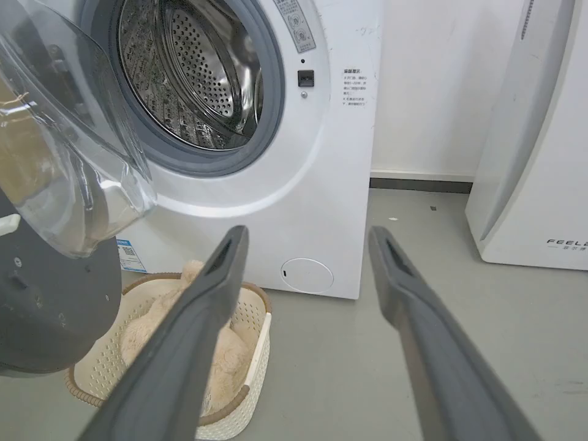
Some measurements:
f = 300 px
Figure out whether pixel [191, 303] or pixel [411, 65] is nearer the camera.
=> pixel [191, 303]
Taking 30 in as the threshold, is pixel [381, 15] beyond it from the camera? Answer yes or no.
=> No
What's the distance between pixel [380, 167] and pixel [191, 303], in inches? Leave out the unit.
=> 38.8
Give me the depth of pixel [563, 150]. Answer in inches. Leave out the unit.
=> 20.2
